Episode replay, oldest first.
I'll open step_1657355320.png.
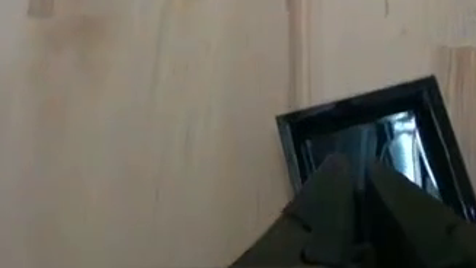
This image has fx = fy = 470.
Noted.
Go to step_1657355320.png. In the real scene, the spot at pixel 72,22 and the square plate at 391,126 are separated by 14.5 cm, point to point.
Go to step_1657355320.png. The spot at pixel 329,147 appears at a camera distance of 17.8 cm.
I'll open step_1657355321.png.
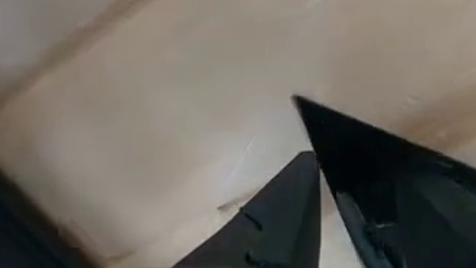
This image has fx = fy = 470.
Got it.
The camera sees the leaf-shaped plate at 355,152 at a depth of 11.2 cm.
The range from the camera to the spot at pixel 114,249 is 15.2 cm.
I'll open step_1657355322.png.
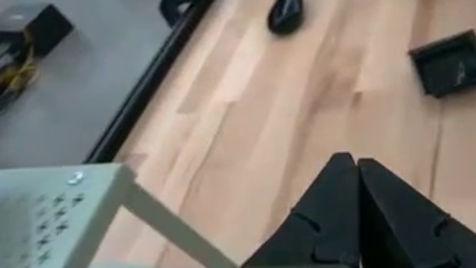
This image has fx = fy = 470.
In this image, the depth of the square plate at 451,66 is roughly 38.0 cm.
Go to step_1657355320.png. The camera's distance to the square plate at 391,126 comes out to 17.3 cm.
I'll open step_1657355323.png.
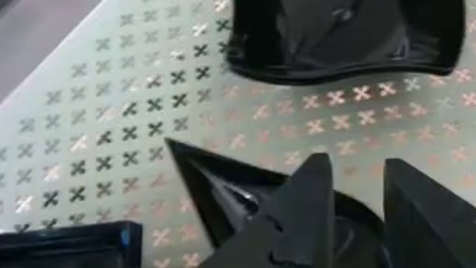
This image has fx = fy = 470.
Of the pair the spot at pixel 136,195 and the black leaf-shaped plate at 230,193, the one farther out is the spot at pixel 136,195.
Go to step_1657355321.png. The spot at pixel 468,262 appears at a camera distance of 6.5 cm.
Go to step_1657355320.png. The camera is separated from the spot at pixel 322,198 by 8.0 cm.
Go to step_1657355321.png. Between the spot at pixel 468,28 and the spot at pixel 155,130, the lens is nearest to the spot at pixel 468,28.
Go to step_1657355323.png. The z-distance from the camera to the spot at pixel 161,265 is 19.4 cm.
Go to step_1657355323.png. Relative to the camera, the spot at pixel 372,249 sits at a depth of 17.5 cm.
